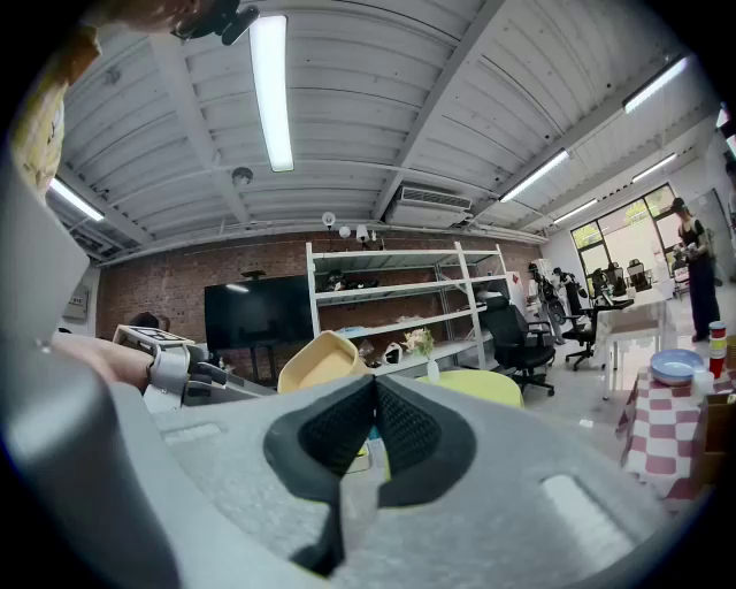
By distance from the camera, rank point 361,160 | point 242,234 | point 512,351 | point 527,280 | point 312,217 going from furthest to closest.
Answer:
point 527,280 > point 312,217 > point 242,234 > point 361,160 > point 512,351

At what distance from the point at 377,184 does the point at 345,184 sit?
1.597 ft

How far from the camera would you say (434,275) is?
304.2 centimetres

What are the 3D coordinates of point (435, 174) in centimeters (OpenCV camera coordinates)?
(89.2, -161.8, 206.0)

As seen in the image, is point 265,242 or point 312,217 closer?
point 265,242

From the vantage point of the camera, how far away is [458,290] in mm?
3119

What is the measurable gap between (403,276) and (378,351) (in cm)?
127.4

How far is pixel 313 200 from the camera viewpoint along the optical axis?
251.2 cm

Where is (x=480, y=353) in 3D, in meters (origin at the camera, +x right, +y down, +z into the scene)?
(1.562, 0.891, 2.172)

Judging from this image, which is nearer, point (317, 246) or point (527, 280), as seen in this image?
point (317, 246)

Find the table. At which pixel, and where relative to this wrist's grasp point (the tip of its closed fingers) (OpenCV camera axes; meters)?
(477, 387), offset (0.547, 0.430, 0.626)

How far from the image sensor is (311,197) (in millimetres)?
2417

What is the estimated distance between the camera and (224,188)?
1.640 meters

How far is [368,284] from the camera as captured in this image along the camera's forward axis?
2022 millimetres

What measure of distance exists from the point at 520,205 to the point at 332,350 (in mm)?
4963

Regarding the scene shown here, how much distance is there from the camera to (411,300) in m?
2.834

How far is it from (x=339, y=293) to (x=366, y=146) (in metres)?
1.777

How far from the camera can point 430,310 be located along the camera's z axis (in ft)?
9.461

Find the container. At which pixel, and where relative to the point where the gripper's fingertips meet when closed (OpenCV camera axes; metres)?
(319, 360), offset (-0.092, 0.080, 0.207)
